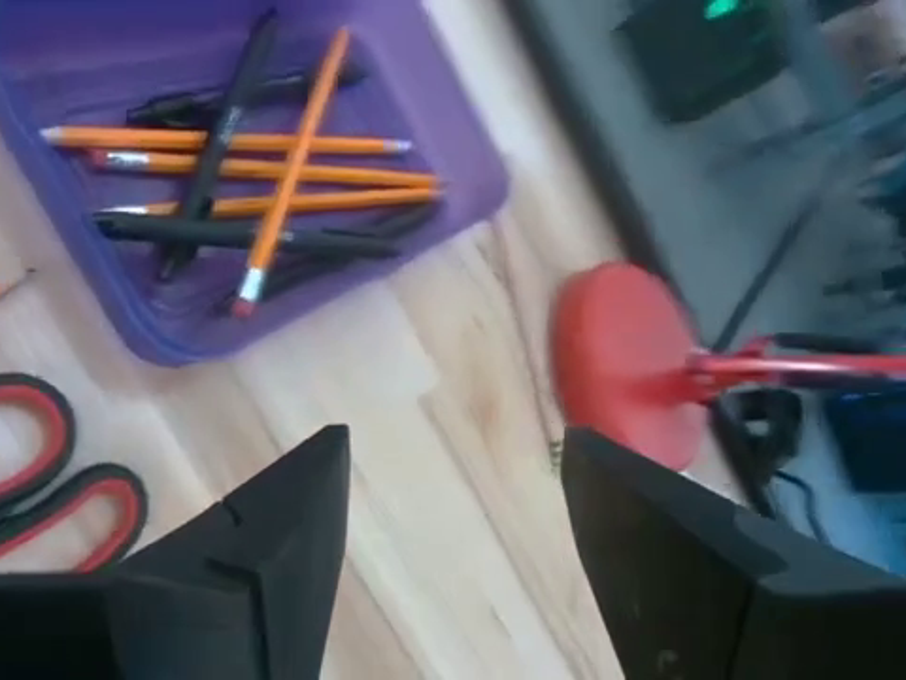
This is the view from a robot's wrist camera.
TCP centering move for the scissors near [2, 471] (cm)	left 13.8, down 5.0
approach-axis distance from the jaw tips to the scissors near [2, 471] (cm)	7.1
